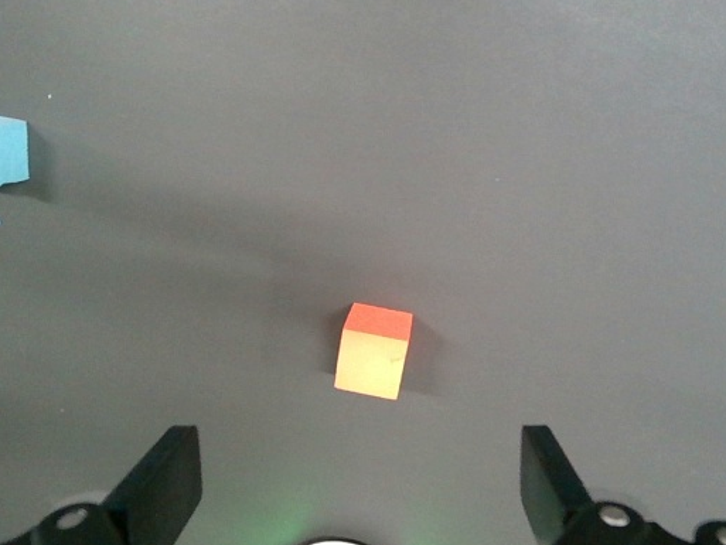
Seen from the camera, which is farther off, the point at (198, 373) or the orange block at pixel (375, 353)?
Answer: point at (198, 373)
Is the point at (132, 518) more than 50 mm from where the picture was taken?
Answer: yes
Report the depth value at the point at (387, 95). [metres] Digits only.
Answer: 0.477
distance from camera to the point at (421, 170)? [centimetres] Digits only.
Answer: 49.4
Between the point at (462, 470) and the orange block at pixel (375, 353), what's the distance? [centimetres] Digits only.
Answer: 19.8
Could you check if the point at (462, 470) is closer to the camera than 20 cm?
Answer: no
